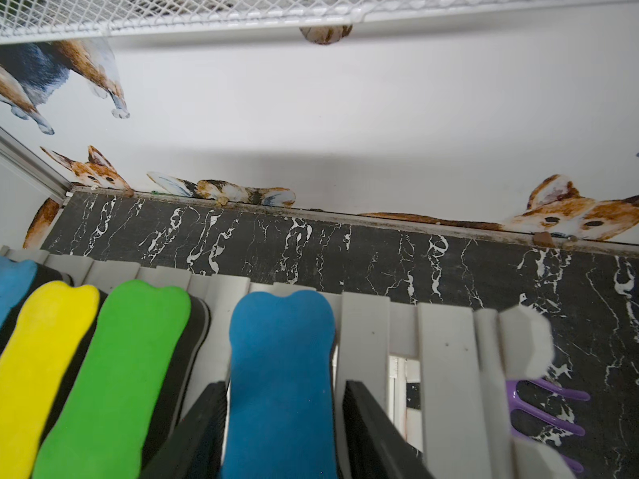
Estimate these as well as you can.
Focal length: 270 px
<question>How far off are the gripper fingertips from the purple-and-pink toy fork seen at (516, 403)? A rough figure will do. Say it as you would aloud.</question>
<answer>Fourteen inches.</answer>
